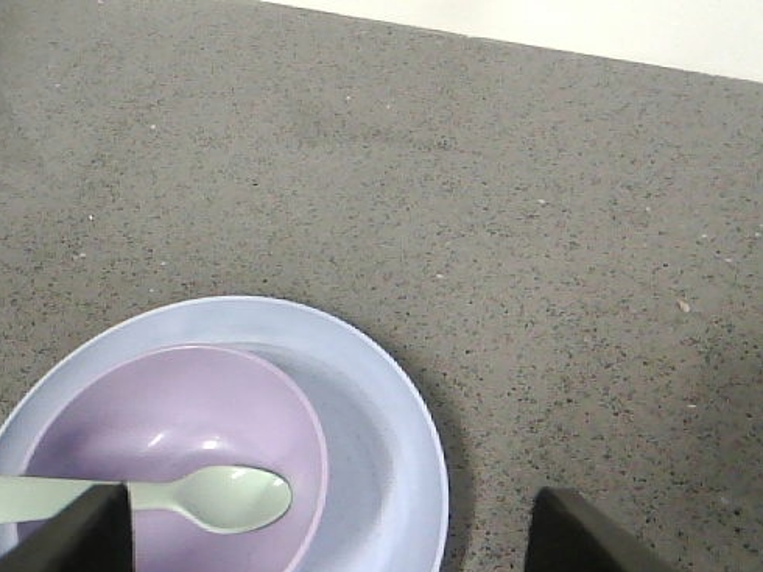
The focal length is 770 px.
The lilac bowl at pixel <181, 409> is the target; the vertical direction the spoon at pixel <226, 497> needs to travel in the image is up.
In image terms, to be aligned with the gripper, the lilac bowl at pixel <181, 409> must travel to the right.
In order to be centred horizontally, the spoon at pixel <226, 497> would have to be shifted to the right.
